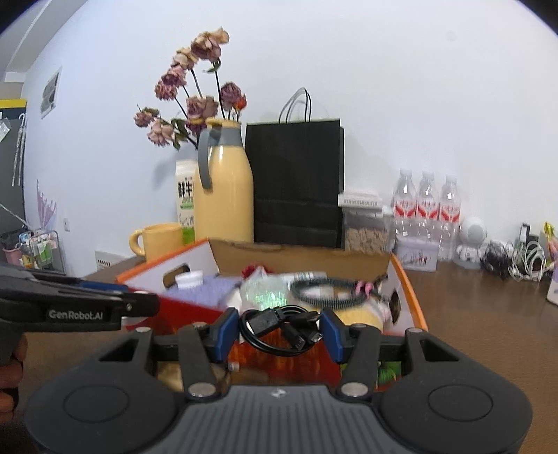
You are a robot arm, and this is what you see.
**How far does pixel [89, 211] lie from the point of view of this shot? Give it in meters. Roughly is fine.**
1.09

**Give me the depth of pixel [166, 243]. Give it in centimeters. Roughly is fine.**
52

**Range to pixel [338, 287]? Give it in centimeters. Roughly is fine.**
31

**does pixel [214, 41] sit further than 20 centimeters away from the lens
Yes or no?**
Yes.

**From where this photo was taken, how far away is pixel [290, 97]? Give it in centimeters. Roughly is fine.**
65

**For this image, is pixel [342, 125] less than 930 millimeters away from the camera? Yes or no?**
Yes.

